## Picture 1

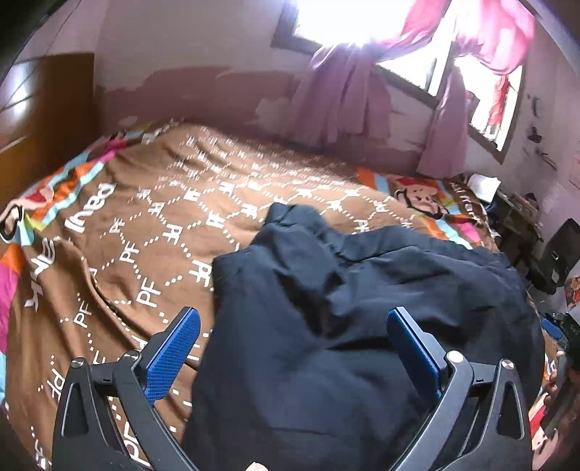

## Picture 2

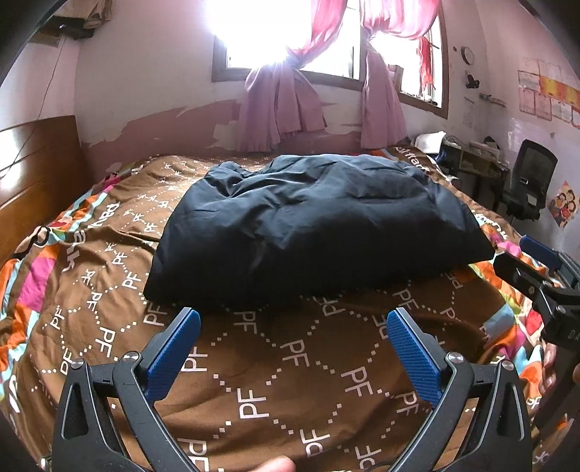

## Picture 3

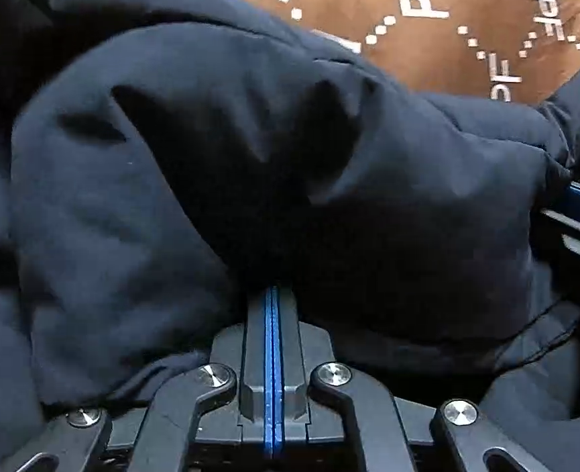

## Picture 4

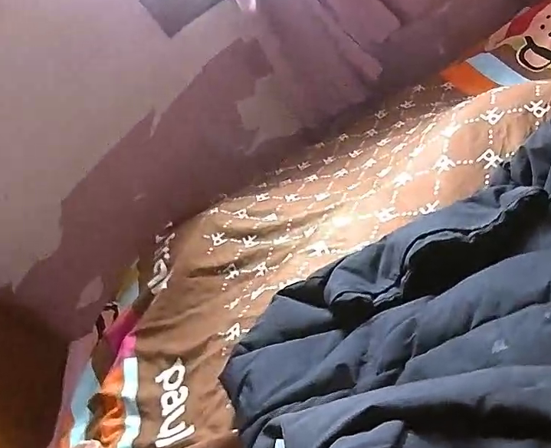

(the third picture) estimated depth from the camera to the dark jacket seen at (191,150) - 87mm.
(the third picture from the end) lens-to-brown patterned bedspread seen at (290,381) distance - 175mm.
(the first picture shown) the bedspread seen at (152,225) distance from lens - 275mm.
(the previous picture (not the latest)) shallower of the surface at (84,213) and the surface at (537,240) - The surface at (84,213).
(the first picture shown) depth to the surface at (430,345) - 73mm.
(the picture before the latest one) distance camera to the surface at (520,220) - 123mm.
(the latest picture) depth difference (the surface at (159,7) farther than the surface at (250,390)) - 650mm.
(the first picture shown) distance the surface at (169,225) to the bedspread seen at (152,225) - 27mm.
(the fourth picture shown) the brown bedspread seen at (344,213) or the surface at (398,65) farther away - The surface at (398,65).
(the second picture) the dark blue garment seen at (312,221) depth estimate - 232mm.
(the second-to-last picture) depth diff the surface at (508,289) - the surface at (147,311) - 40mm.
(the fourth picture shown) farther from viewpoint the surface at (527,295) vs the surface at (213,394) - The surface at (213,394).
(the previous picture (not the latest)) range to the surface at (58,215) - 75mm.
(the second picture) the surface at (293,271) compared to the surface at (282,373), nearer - The surface at (282,373).
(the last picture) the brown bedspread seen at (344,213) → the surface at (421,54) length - 665mm.
